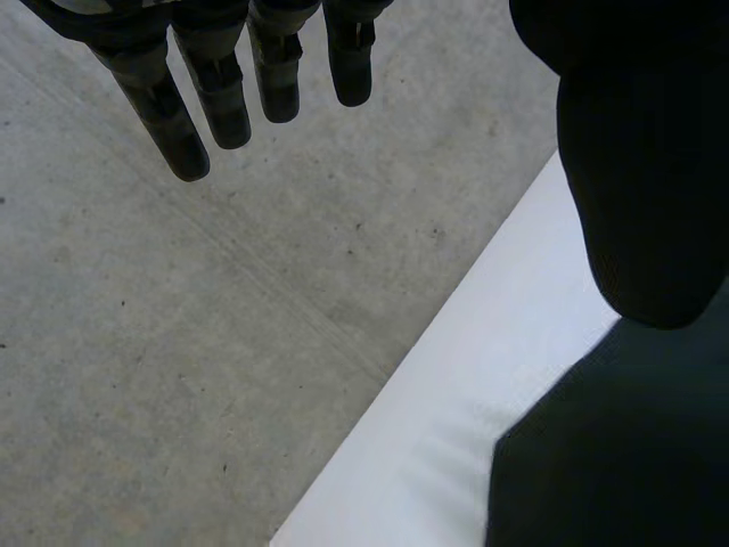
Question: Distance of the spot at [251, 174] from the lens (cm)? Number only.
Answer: 59

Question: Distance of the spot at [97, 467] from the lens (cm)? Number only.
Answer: 49

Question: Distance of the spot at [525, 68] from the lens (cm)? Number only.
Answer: 75

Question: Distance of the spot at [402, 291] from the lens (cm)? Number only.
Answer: 64

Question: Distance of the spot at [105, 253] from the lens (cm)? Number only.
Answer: 52

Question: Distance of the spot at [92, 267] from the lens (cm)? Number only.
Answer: 52

